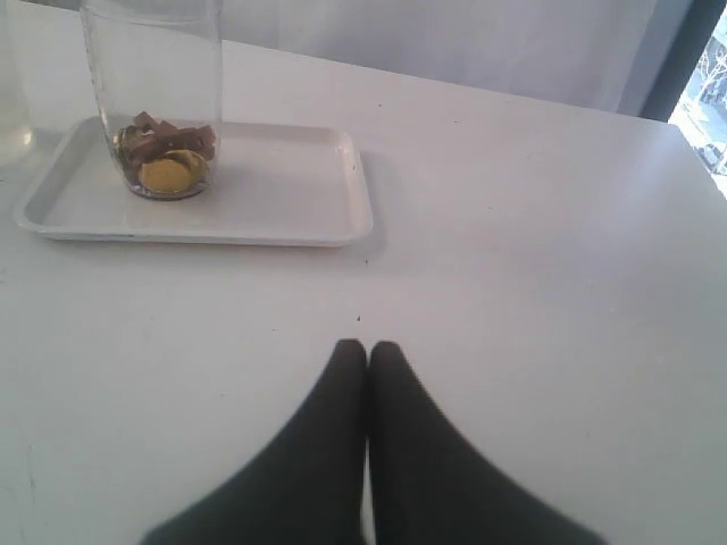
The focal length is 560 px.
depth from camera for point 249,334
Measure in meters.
0.333 meters.
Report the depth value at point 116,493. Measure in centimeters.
25.0 centimeters.
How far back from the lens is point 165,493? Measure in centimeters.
25.2 centimeters.
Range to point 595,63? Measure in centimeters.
71.4 centimeters.
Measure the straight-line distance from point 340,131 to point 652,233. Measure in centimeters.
29.2 centimeters.
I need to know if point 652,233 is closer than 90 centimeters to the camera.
Yep.
